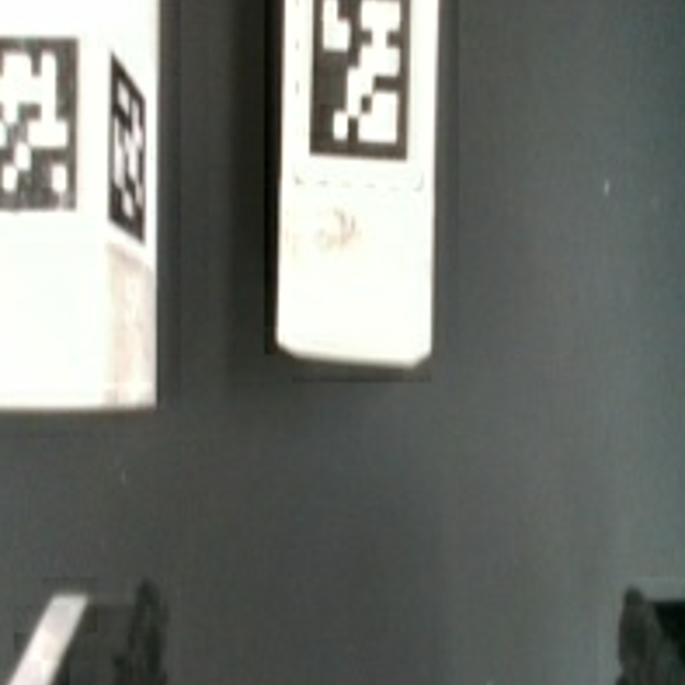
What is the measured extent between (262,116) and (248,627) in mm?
72

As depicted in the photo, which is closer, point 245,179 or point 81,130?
point 81,130

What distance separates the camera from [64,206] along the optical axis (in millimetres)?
109

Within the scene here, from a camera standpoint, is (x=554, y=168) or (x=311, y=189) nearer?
(x=311, y=189)

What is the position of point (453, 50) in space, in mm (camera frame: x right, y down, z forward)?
(28, -42, 139)

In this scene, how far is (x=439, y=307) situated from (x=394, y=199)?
3.4 centimetres

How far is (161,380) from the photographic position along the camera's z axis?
0.452 feet

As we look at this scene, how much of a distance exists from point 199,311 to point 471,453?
0.232 ft

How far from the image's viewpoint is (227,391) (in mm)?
138

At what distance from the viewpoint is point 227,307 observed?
0.138 meters

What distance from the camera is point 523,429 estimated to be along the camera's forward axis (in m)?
0.137

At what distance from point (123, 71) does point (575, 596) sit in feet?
0.411

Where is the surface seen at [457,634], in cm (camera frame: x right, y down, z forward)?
(2.8, 4.1, 13.5)

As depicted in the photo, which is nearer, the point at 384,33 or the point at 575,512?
the point at 384,33

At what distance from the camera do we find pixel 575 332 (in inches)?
5.40

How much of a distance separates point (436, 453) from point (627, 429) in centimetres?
4.8

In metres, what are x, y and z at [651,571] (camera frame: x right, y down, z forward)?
(0.077, 0.032, 0.135)

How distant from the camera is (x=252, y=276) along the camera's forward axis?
138 millimetres

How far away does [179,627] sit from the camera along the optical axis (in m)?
0.136

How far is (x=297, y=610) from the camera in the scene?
136mm

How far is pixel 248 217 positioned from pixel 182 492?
0.042m
